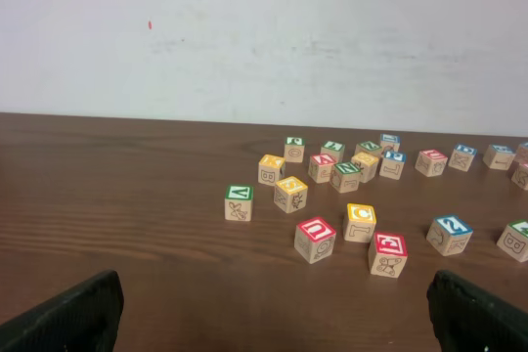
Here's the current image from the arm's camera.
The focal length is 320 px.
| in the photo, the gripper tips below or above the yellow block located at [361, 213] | below |
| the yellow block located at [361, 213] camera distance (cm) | 35 |
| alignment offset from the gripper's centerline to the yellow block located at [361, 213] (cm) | right: 10, down: 12 |
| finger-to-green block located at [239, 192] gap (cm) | 28 |
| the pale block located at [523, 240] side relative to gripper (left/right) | right |
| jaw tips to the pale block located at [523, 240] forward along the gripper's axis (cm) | 20 |
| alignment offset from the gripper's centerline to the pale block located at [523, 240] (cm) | right: 27, down: 14 |
